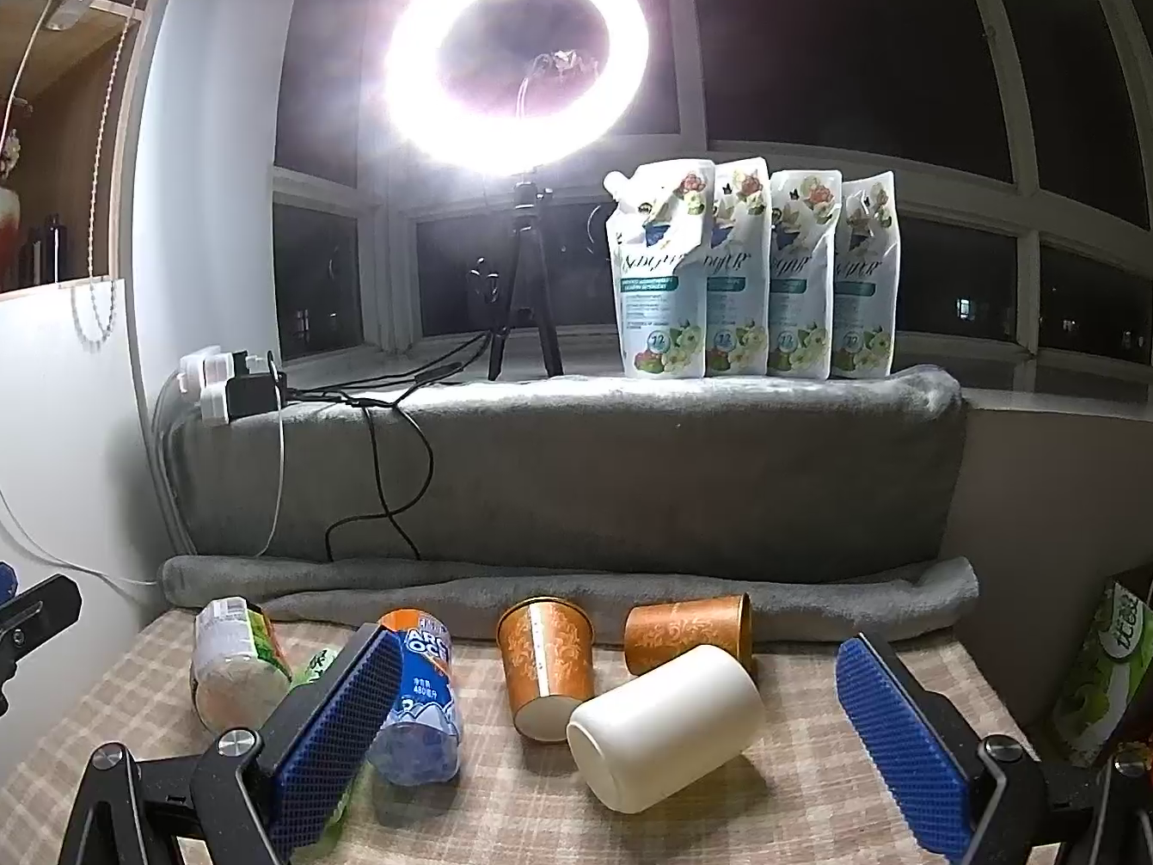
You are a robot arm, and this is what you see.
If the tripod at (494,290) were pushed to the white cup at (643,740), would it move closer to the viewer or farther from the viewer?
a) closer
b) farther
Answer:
a
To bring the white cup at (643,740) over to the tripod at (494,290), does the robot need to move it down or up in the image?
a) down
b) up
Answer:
b
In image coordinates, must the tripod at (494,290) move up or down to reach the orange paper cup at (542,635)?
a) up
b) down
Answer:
b
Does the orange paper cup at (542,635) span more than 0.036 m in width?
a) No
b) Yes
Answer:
b
